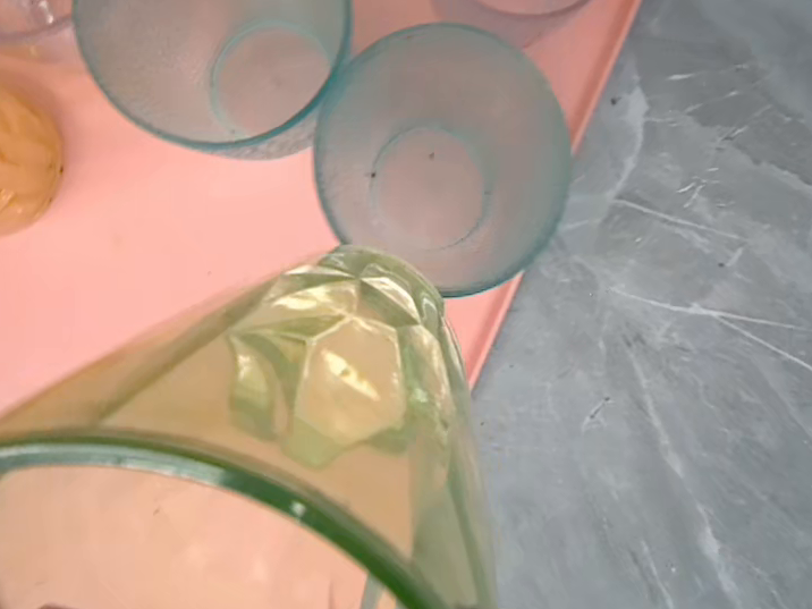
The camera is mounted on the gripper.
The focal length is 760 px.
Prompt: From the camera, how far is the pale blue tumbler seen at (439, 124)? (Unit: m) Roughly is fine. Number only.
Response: 0.24

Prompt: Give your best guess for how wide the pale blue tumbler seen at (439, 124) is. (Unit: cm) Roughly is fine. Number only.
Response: 8

